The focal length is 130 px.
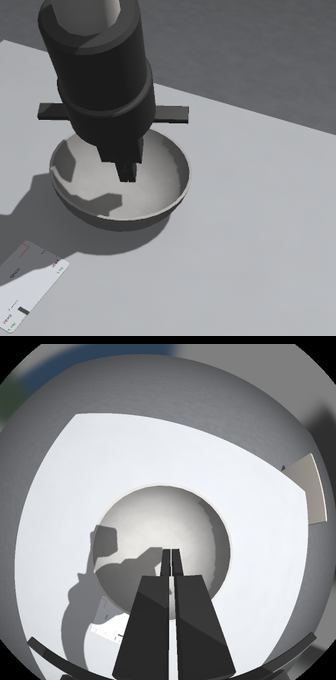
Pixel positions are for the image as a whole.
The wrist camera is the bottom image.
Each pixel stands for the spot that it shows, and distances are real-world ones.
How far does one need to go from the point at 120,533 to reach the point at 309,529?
83.14 inches

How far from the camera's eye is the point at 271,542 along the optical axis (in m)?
0.194

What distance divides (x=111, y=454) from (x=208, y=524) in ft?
0.609

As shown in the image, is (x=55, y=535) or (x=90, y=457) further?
(x=90, y=457)

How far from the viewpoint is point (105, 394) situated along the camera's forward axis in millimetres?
1017

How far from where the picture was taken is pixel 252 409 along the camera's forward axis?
1308 mm

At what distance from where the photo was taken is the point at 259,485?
0.707ft

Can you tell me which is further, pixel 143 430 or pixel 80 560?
pixel 143 430

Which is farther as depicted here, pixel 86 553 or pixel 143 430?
pixel 143 430

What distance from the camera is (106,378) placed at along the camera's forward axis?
44.63 inches

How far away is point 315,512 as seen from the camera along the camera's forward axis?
56.7 centimetres

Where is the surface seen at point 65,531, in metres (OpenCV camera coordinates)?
(-0.157, 0.029, 0.157)

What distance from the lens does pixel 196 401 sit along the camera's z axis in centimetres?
112.0

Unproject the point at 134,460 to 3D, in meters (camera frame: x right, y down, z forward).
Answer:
(-0.054, -0.083, 0.193)

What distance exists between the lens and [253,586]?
0.565 ft

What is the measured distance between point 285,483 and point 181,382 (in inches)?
80.38

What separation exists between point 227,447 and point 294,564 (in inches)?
12.58
